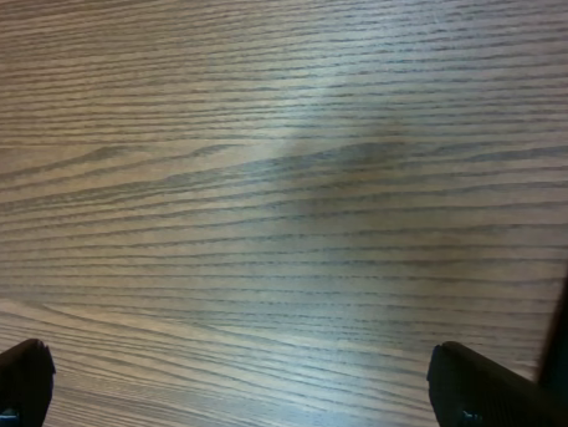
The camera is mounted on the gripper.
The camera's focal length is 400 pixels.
Checking the point at 515,70 against the point at 34,59, the one with less depth is the point at 515,70.
Checking the point at 269,412 against the point at 526,362, the one with less depth is the point at 526,362.
Checking the point at 541,334 against the point at 5,346, the one with less depth is the point at 541,334.
